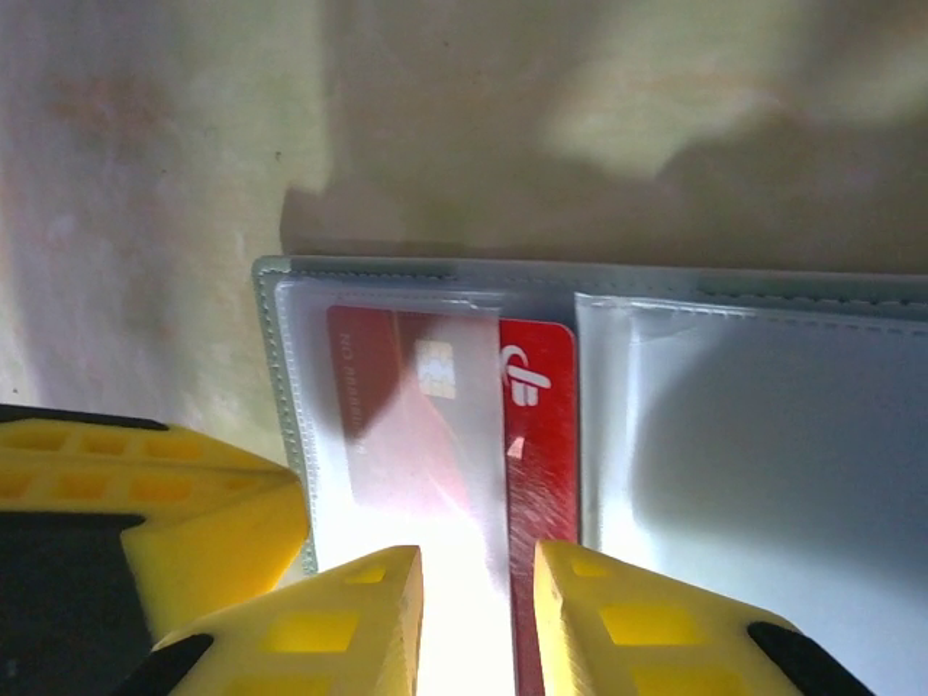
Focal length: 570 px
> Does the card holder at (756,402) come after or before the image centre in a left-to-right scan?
after
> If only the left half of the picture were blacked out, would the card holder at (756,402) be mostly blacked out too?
no
